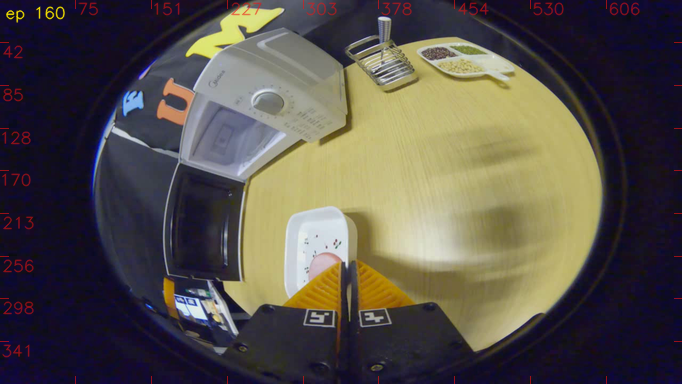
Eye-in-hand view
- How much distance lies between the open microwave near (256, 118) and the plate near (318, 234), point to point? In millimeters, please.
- I'd say 209 millimeters.
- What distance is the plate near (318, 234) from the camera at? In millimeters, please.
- I'd estimate 211 millimeters.
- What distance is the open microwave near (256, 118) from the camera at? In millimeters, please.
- Around 202 millimeters.
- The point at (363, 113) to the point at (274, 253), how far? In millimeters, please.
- They're about 329 millimeters apart.
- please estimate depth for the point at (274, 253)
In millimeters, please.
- I'd say 299 millimeters.
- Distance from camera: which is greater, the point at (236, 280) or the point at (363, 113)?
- The point at (236, 280) lies farther out.
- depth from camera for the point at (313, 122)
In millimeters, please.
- Estimated at 229 millimeters.
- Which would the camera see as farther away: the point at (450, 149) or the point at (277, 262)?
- The point at (277, 262), I'd say.
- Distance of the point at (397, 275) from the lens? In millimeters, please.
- It's about 154 millimeters away.
